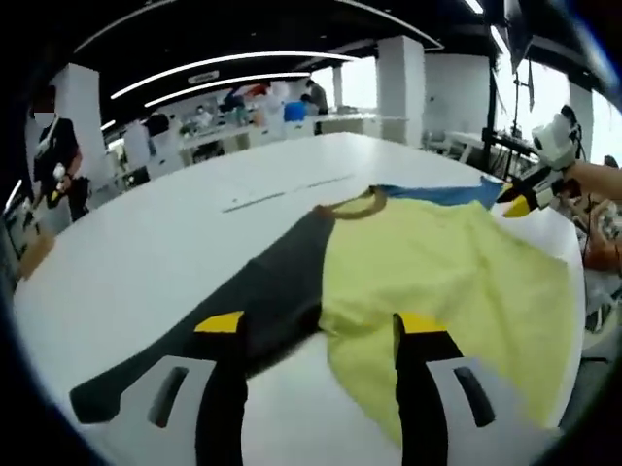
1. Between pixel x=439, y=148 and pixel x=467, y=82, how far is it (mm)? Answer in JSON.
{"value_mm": 2183}
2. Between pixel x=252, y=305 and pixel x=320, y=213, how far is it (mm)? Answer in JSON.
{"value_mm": 181}
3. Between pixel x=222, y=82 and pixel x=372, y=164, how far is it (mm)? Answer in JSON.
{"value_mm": 6446}
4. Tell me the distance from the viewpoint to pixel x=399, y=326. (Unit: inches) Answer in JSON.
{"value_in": 3.8}
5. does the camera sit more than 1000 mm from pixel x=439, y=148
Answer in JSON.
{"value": true}
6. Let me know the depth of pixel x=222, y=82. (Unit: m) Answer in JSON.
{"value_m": 4.435}
